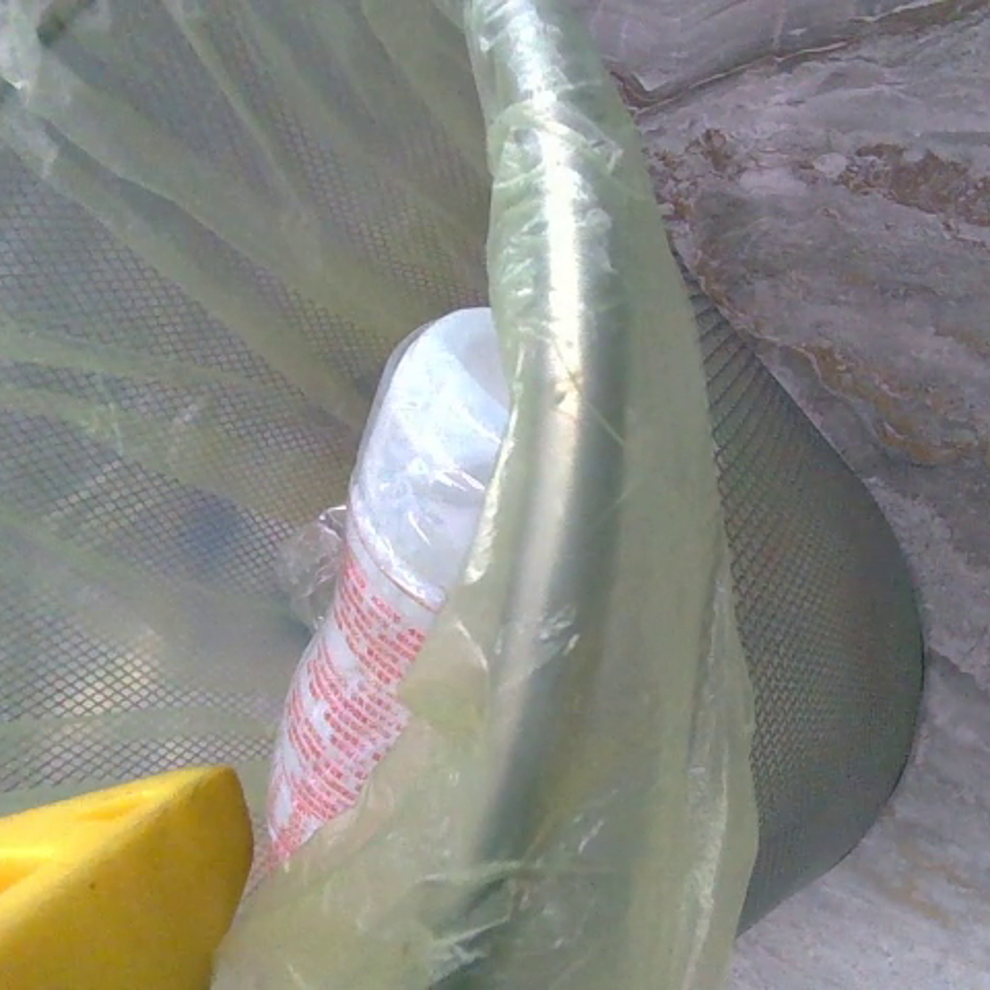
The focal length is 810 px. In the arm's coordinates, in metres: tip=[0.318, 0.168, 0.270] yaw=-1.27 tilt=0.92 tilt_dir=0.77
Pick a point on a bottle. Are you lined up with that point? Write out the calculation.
Bottle: at (438, 421)
Where the gripper would land, going straight down: (626, 800)
Error right in the image: about -0.024 m
Error up in the image: about 0.050 m
Image right, in the arm's axes = (cos(yaw), sin(yaw)) = (cos(-1.27), sin(-1.27)) = (0.296, -0.955)
Image up, in the arm's axes = (-sin(yaw), cos(yaw)) = (0.955, 0.296)
Move = error right * image right + error up * image up = -0.024 * (0.296, -0.955) + 0.050 * (0.955, 0.296) = (0.041, 0.038) m
New position = tip + move = (0.318, 0.168) + (0.041, 0.038) = (0.359, 0.206) m
Length of the move = sqrt(0.041^2 + 0.038^2) = 0.056 m
Lined up (within 0.02 m)? 0.056 >= 0.02, so no
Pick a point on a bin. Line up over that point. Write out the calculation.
Bin: at (217, 201)
Where the gripper would land, going straight down: (626, 800)
Error right in the image: about -0.134 m
Error up in the image: about 0.155 m
Image right, in the arm's axes = (cos(yaw), sin(yaw)) = (cos(-1.27), sin(-1.27)) = (0.296, -0.955)
Image up, in the arm's axes = (-sin(yaw), cos(yaw)) = (0.955, 0.296)
Move = error right * image right + error up * image up = -0.134 * (0.296, -0.955) + 0.155 * (0.955, 0.296) = (0.108, 0.174) m
New position = tip + move = (0.318, 0.168) + (0.108, 0.174) = (0.426, 0.342) m
Length of the move = sqrt(0.108^2 + 0.174^2) = 0.205 m
Lined up to begin with (within 0.02 m)? 0.205 >= 0.02, so no
